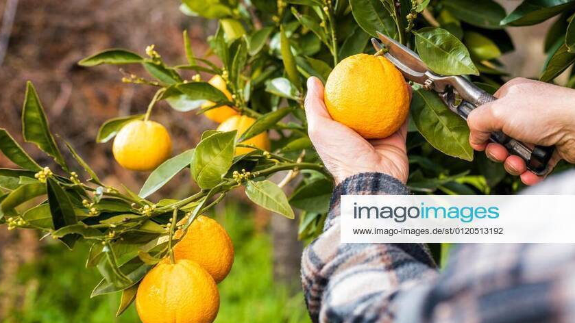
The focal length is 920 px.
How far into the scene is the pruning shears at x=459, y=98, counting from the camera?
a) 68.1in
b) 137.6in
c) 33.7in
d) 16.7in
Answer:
c)
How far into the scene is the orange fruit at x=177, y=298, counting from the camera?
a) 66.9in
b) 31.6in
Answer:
b)
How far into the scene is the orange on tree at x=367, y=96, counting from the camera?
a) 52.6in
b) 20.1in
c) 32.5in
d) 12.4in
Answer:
c)
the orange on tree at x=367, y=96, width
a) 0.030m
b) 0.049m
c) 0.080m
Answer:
c)
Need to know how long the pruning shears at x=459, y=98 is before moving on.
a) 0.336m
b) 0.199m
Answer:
b)
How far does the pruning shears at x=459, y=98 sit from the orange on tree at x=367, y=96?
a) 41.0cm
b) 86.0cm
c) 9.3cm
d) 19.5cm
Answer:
c)
